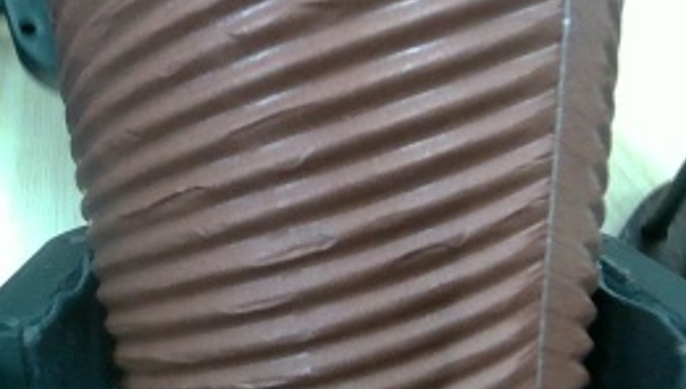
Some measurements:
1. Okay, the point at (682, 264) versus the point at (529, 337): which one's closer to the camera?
The point at (529, 337).
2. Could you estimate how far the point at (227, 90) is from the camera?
Approx. 54 mm.
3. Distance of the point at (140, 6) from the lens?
Approx. 55 mm.
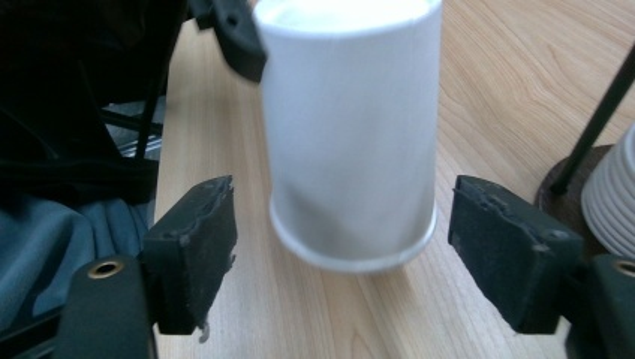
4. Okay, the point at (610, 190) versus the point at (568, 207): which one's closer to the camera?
The point at (610, 190).
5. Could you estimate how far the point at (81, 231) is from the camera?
Approx. 238 mm.
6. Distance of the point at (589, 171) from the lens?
Approx. 187 mm.
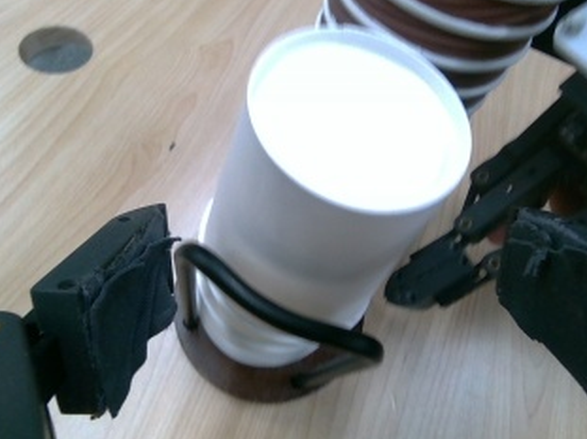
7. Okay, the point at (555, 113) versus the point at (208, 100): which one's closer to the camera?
The point at (555, 113).
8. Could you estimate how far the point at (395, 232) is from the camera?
Approx. 113 mm.
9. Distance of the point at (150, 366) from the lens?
Approx. 213 mm.
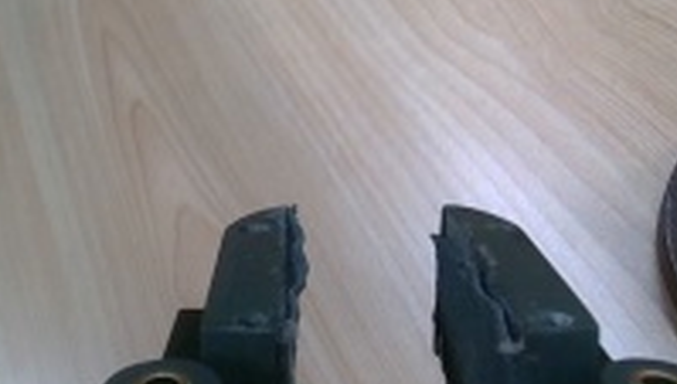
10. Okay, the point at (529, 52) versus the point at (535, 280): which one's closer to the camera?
The point at (535, 280).
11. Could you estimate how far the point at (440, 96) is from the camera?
Approx. 266 mm.
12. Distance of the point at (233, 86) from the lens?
Approx. 288 mm.
